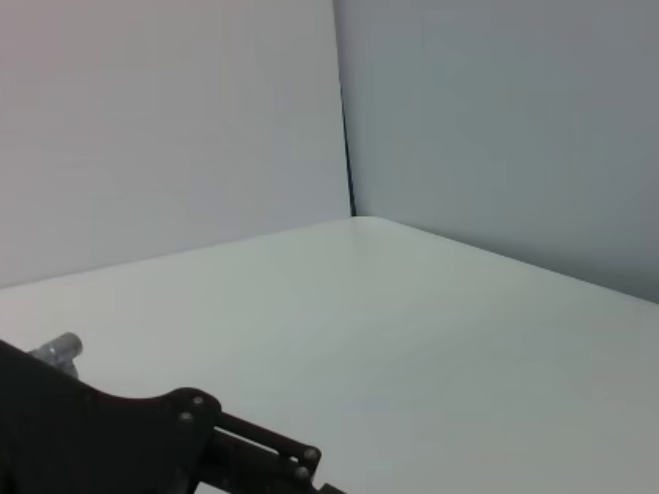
Operator: Would point <99, 452> be more than 40 centimetres from the camera in this shot? True or false?
Robot: False.
Operator: Give me the range from the camera to point <311, 261>. Report lengths in centimetres.
Robot: Roughly 74.7 centimetres from the viewpoint.
Operator: Looking at this photo, is point <283, 336> or point <46, 148> farther from where the picture was taken?
Robot: Farther: point <46, 148>
Operator: Tell me how far into the scene point <352, 24> sits, measured from the camera. Report lengths in centimetres.
Robot: Point <352, 24> sits about 82.3 centimetres away.
Operator: I want to know how far point <559, 195> is from point <99, 452>. Report lengths in centimetres.
Robot: Best guess: 45.4 centimetres.
Operator: Tell me the distance from the viewpoint to point <559, 195>. Report lengths in centimetres.
Robot: That's 66.2 centimetres.
